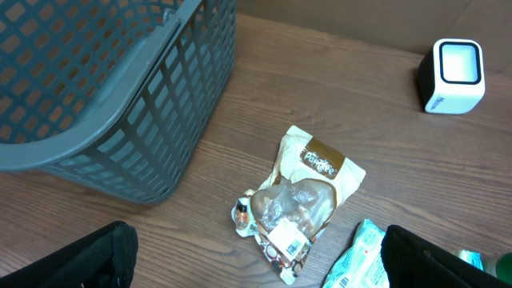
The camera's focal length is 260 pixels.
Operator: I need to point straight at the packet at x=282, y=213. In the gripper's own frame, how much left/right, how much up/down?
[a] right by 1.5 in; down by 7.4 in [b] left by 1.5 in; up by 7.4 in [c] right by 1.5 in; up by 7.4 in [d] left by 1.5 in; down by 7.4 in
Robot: [a]
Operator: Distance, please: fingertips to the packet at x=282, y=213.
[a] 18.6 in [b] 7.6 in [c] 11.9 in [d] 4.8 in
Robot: [c]
